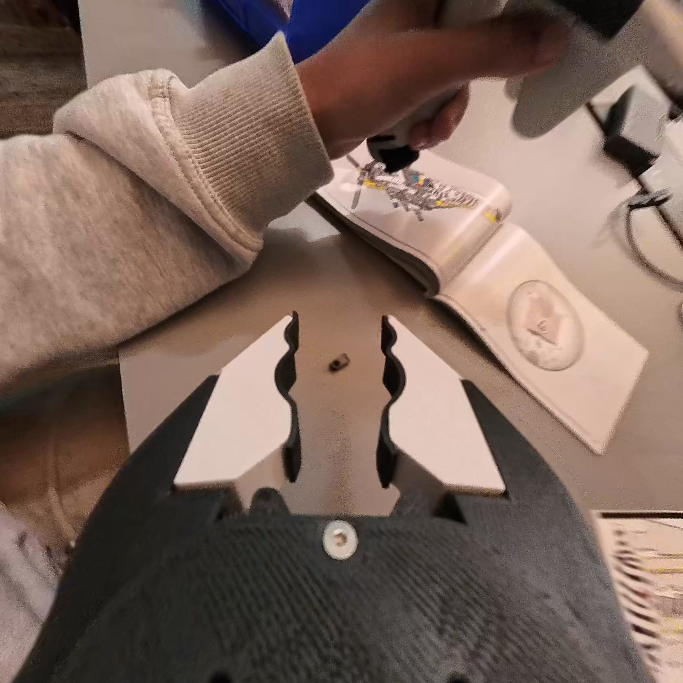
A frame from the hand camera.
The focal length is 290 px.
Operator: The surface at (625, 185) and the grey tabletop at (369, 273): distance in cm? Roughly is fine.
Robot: 37
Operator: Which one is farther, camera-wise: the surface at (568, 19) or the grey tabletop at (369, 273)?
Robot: grey tabletop at (369, 273)
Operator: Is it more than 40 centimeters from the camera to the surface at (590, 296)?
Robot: No.
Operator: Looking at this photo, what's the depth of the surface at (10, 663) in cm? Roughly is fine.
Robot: 14
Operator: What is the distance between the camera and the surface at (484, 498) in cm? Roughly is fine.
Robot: 6
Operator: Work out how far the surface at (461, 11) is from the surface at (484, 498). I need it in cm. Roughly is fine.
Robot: 20
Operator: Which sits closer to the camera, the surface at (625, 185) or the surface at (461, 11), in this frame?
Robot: surface at (461, 11)
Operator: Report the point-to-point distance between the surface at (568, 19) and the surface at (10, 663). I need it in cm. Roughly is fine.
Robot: 39
